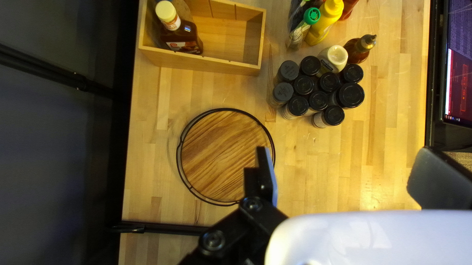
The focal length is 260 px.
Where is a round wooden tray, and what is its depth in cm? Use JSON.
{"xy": [222, 136], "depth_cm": 64.8}
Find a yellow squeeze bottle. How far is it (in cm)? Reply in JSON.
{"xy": [312, 40], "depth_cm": 64.8}
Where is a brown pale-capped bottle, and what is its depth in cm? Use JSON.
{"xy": [358, 46], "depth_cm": 53.6}
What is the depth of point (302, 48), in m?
0.675
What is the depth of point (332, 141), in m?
0.667
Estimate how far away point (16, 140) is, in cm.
52.8
